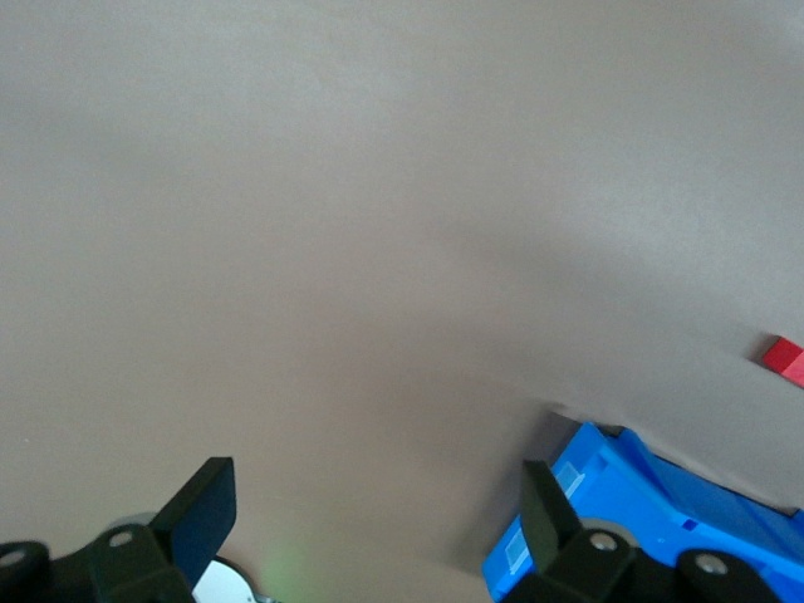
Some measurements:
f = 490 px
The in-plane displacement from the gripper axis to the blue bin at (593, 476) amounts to 0.215m right and 0.155m down.
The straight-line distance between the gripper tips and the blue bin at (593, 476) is 0.442m.
